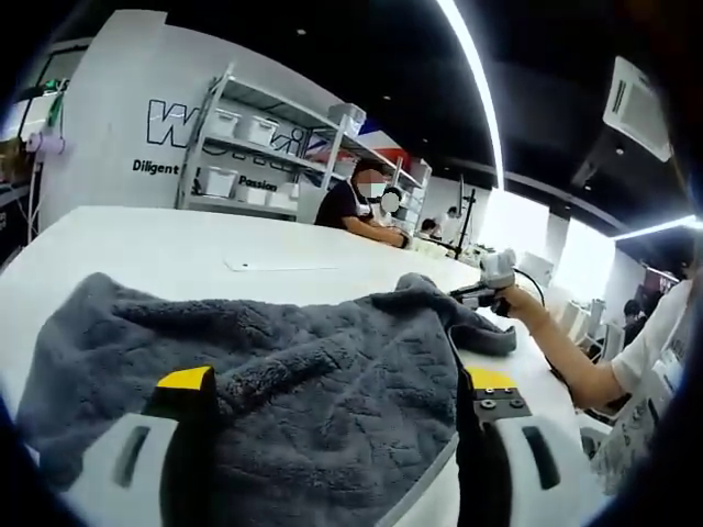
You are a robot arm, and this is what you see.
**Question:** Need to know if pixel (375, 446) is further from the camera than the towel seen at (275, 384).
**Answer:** no

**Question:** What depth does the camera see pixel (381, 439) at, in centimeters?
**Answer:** 11.8 cm

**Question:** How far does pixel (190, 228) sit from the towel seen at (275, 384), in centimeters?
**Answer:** 53.4 cm

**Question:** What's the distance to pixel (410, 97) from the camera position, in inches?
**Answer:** 105.1 in

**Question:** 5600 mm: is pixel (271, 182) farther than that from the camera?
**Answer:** no

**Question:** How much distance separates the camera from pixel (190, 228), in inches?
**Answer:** 19.7 in

